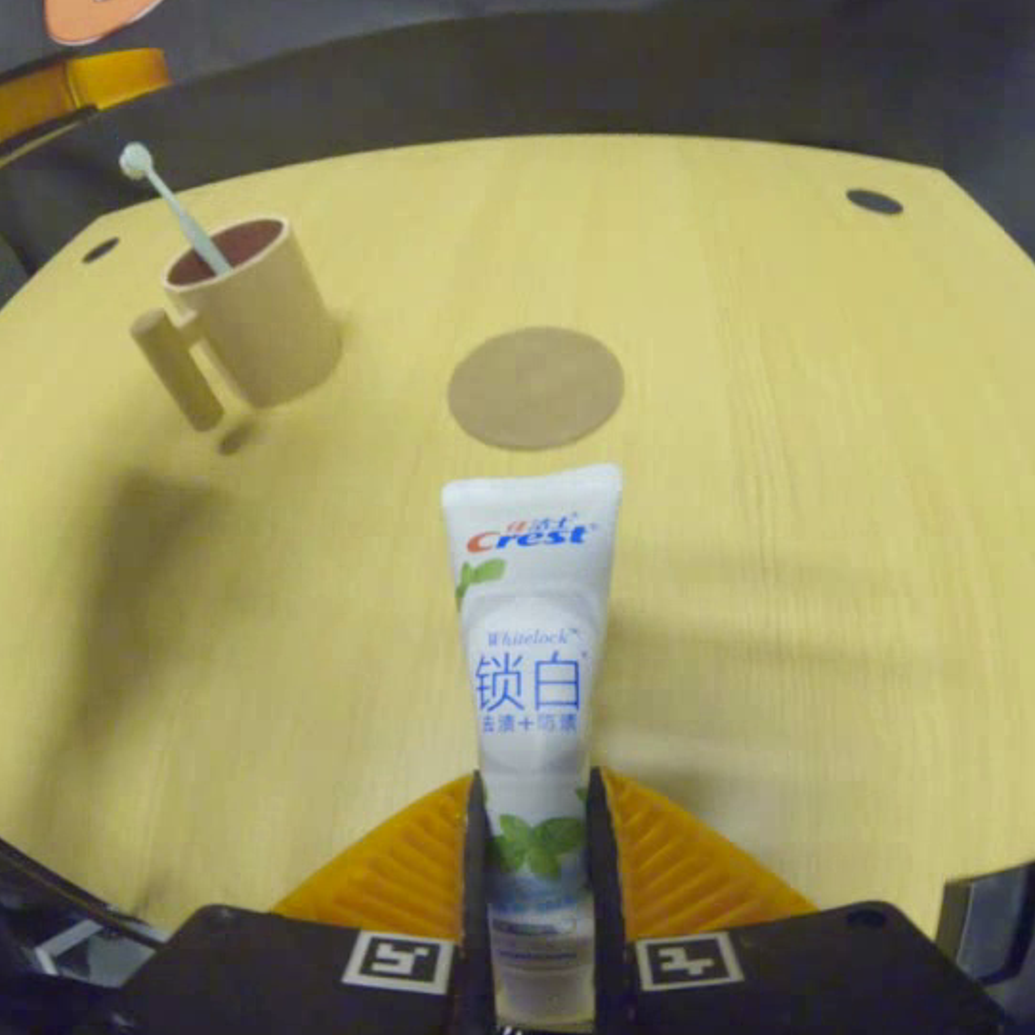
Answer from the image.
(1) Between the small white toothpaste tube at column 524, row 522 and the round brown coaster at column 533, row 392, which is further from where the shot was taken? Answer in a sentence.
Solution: Of the round brown coaster at column 533, row 392 and the small white toothpaste tube at column 524, row 522, the one with the larger depth is the round brown coaster.
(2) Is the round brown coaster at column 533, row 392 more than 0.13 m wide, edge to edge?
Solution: No
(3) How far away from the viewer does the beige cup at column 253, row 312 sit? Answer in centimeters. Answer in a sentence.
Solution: From the viewpoint of this photo, the beige cup at column 253, row 312 is 25.9 cm away.
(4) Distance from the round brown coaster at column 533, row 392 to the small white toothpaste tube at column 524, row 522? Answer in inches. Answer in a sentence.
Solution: The vector from the small white toothpaste tube at column 524, row 522 to the round brown coaster at column 533, row 392 has a length of 6.5 in.
